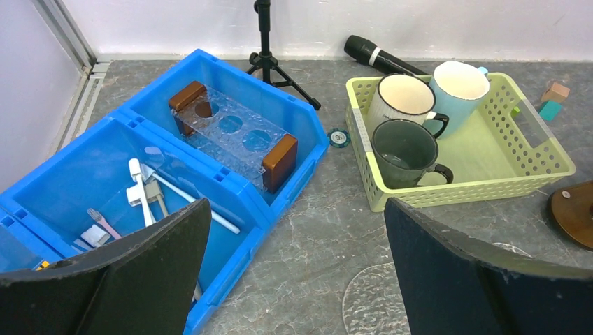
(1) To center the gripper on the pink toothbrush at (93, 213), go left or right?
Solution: Left.
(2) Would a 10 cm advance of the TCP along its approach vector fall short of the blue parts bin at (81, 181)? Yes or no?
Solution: yes
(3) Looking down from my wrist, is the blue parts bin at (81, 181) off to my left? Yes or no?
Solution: yes
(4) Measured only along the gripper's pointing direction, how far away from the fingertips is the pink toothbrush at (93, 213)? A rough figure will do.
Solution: Close to 5 in.
